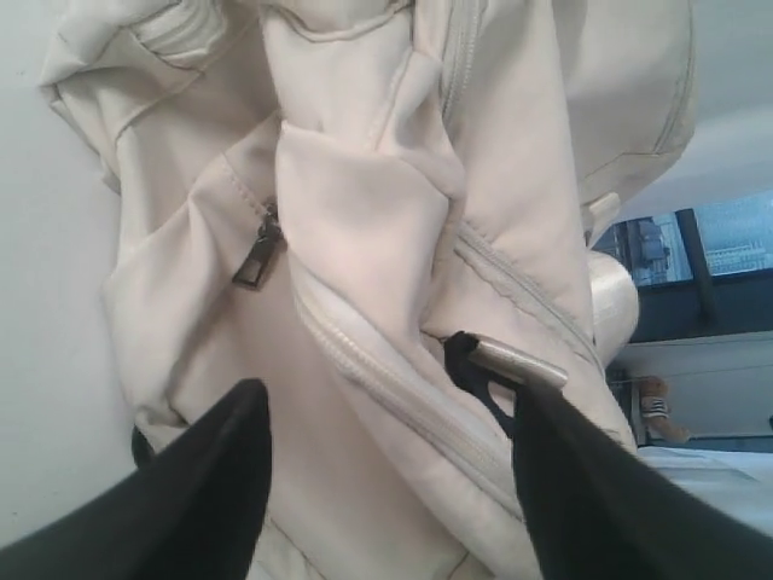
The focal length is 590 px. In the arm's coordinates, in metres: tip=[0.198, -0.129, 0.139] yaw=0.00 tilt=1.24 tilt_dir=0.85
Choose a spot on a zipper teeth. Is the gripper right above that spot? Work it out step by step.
Zipper teeth: pixel (393, 392)
Spot straight below the gripper: (13, 457)
Error right in the image ≈ 0.019 m
Error up in the image ≈ 0.011 m
Image right, in the arm's axes = (cos(yaw), sin(yaw)) = (cos(0.00), sin(0.00)) = (1.000, 0.000)
Image up, in the arm's axes = (-sin(yaw), cos(yaw)) = (0.000, 1.000)
Move = error right · image right + error up · image up = 0.019 · (1.000, 0.000) + 0.011 · (0.000, 1.000) = (0.019, 0.011) m
New position = tip + move = (0.198, -0.129) + (0.019, 0.011) = (0.217, -0.118) m
Distance to move = √(0.019² + 0.011²) = 0.022 m
Lined up (within 0.02 m)? 0.022 ≥ 0.02, so no
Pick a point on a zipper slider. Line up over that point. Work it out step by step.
Zipper slider: pixel (259, 262)
Spot straight below the gripper: (13, 457)
Error right in the image ≈ 0.060 m
Error up in the image ≈ 0.079 m
Image right, in the arm's axes = (cos(yaw), sin(yaw)) = (cos(0.00), sin(0.00)) = (1.000, 0.000)
Image up, in the arm's axes = (-sin(yaw), cos(yaw)) = (0.000, 1.000)
Move = error right · image right + error up · image up = 0.060 · (1.000, 0.000) + 0.079 · (0.000, 1.000) = (0.060, 0.079) m
New position = tip + move = (0.198, -0.129) + (0.060, 0.079) = (0.258, -0.050) m
Distance to move = √(0.060² + 0.079²) = 0.099 m
Lined up before moving (within 0.02 m)? 0.099 ≥ 0.02, so no
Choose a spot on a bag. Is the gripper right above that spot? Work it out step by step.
Bag: pixel (360, 181)
Spot straight below the gripper: (13, 457)
Error right in the image ≈ -0.004 m
Error up in the image ≈ 0.056 m
Image right, in the arm's axes = (cos(yaw), sin(yaw)) = (cos(0.00), sin(0.00)) = (1.000, 0.000)
Image up, in the arm's axes = (-sin(yaw), cos(yaw)) = (0.000, 1.000)
Move = error right · image right + error up · image up = -0.004 · (1.000, 0.000) + 0.056 · (0.000, 1.000) = (-0.004, 0.056) m
New position = tip + move = (0.198, -0.129) + (-0.004, 0.056) = (0.194, -0.073) m
Distance to move = √((-0.004)² + 0.056²) = 0.056 m
Lined up (within 0.02 m)? 0.056 ≥ 0.02, so no
